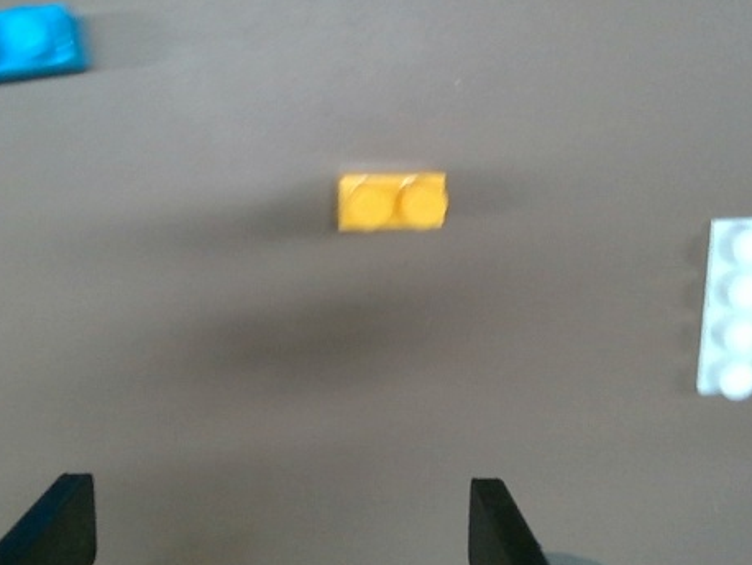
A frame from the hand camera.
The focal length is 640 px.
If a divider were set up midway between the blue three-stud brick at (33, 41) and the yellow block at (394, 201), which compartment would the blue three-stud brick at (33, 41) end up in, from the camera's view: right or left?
Left.
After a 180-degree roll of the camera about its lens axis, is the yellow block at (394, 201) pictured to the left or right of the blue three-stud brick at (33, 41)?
Left.
